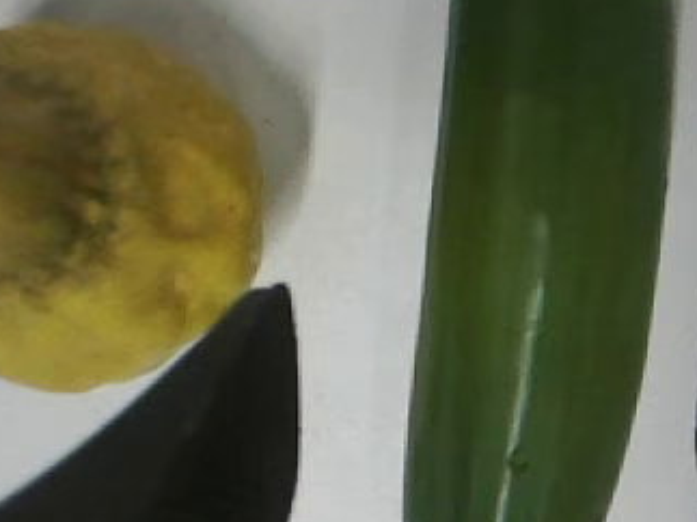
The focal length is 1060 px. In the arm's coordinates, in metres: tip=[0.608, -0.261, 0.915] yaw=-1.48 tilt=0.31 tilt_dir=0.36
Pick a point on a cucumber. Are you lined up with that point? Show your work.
Cucumber: pixel (536, 236)
Where the gripper would land: (524, 212)
Gap right in the picture: about 0.003 m
Gap up in the picture: about -0.004 m
Picture right, in the arm's axes = (cos(yaw), sin(yaw)) = (cos(-1.48), sin(-1.48)) = (0.091, -0.996)
Picture up, in the arm's axes = (-sin(yaw), cos(yaw)) = (0.996, 0.091)
Move = gap right * picture right + gap up * picture up = 0.003 * (0.091, -0.996) + (-0.004) * (0.996, 0.091) = (-0.004, -0.003) m
Goal = tip + move = (0.608, -0.261) + (-0.004, -0.003) = (0.604, -0.264) m
Distance to move = sqrt((-0.004)^2 + (-0.003)^2) = 0.005 m
Lined up (within 0.02 m)? 0.005 < 0.02, so yes
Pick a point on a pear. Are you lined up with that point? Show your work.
Pear: pixel (61, 201)
Where the gripper would land: (524, 212)
Gap right in the picture: about -0.075 m
Gap up in the picture: about 0.006 m
Picture right, in the arm's axes = (cos(yaw), sin(yaw)) = (cos(-1.48), sin(-1.48)) = (0.091, -0.996)
Picture up, in the arm's axes = (-sin(yaw), cos(yaw)) = (0.996, 0.091)
Move = gap right * picture right + gap up * picture up = -0.075 * (0.091, -0.996) + 0.006 * (0.996, 0.091) = (-0.001, 0.075) m
Goal = tip + move = (0.608, -0.261) + (-0.001, 0.075) = (0.607, -0.186) m
Distance to move = sqrt((-0.001)^2 + 0.075^2) = 0.075 m
Lined up (within 0.02 m)? 0.075 >= 0.02, so no
